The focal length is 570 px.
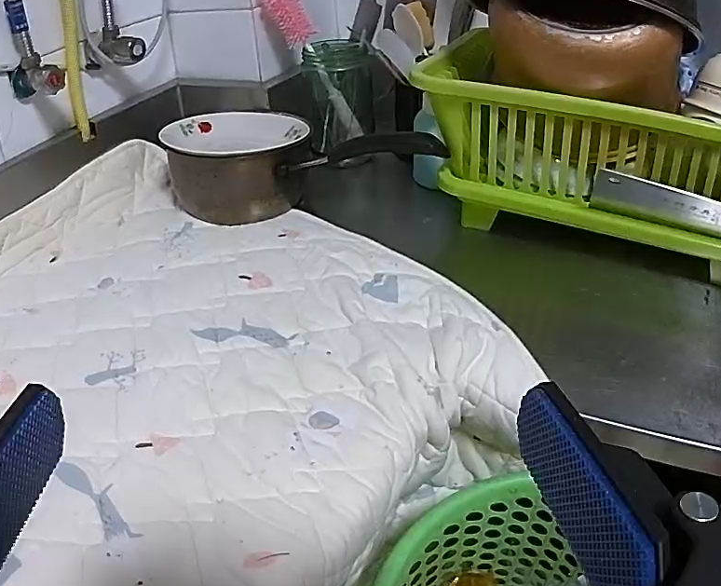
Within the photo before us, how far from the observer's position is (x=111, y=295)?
0.554 meters

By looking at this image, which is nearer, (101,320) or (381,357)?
(381,357)

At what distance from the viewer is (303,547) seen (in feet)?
1.119

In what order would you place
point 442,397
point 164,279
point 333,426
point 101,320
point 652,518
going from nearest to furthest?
point 652,518 < point 333,426 < point 442,397 < point 101,320 < point 164,279

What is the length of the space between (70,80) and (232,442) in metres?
0.516

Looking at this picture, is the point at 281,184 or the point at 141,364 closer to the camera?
the point at 141,364

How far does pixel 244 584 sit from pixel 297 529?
52 millimetres

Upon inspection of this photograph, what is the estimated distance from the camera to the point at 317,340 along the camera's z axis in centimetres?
49.6

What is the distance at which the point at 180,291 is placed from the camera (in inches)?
22.06

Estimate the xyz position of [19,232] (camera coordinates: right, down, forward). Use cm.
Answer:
(-40.9, -6.6, 60.1)

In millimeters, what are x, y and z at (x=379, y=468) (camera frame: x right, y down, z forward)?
(16, 125, 397)

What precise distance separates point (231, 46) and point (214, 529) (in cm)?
65.0

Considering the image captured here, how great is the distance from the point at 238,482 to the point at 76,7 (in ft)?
1.973

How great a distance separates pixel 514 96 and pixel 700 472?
0.386 m

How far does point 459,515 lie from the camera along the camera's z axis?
1.449 ft

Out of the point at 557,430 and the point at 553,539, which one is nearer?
the point at 557,430

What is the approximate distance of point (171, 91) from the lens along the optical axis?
0.784m

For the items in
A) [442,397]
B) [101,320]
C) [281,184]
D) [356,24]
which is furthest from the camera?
[356,24]

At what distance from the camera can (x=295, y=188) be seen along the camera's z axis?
68.1 centimetres

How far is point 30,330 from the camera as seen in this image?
509mm

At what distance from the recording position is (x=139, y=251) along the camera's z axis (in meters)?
0.622

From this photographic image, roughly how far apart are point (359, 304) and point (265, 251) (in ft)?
0.477

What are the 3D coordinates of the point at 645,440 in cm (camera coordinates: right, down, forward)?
(23.0, 12.2, 41.2)
